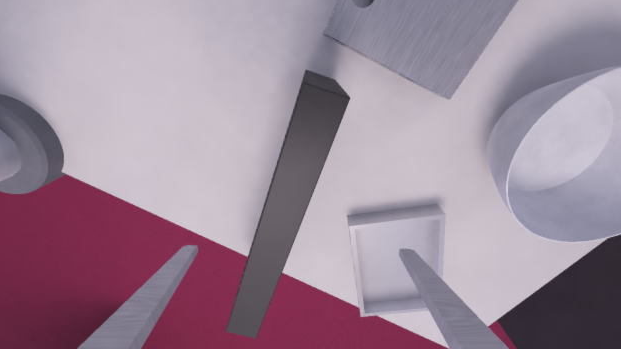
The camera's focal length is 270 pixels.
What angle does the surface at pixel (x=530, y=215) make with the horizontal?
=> Roughly 71 deg
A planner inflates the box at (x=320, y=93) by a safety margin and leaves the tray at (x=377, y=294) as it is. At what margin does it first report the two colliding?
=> Roughly 0.06 meters
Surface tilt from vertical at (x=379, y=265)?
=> Roughly 90 deg
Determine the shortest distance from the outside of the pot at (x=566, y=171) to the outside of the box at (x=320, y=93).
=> Roughly 0.12 meters
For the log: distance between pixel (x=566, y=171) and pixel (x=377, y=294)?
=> Roughly 0.22 meters
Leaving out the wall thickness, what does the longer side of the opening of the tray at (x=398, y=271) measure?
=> Roughly 0.12 meters
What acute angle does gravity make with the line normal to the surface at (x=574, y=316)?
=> Roughly 90 deg
